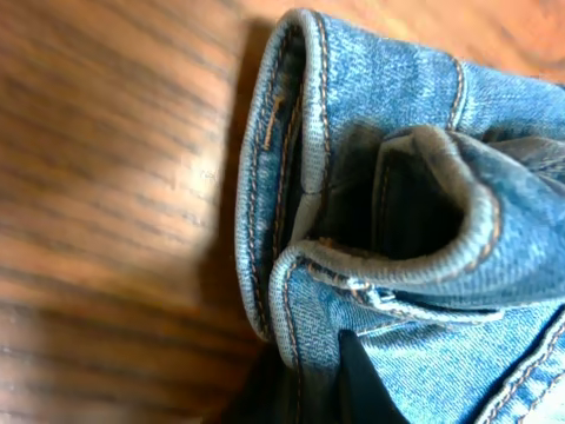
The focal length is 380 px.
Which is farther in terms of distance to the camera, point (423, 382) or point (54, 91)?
point (423, 382)

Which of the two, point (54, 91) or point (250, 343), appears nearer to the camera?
point (54, 91)

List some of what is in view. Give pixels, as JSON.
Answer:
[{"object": "waistband", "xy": [431, 177]}]

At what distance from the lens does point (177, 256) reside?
0.086m

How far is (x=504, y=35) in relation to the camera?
0.333 ft

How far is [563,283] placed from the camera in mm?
70

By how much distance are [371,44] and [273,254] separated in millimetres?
49

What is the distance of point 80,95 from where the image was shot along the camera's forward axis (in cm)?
7.4

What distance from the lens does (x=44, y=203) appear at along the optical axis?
76 millimetres

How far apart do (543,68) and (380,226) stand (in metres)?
0.077

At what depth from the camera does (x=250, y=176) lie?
0.082m

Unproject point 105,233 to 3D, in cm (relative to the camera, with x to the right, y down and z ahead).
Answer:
(-3.6, 0.4, 8.0)

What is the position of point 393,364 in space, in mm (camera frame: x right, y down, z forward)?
(27, 37, 89)

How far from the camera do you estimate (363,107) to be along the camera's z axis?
0.259ft

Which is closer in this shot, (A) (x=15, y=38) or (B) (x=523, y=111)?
(A) (x=15, y=38)

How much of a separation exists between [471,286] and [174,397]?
0.235 feet

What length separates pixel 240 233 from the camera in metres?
0.083

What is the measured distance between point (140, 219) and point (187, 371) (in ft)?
0.125
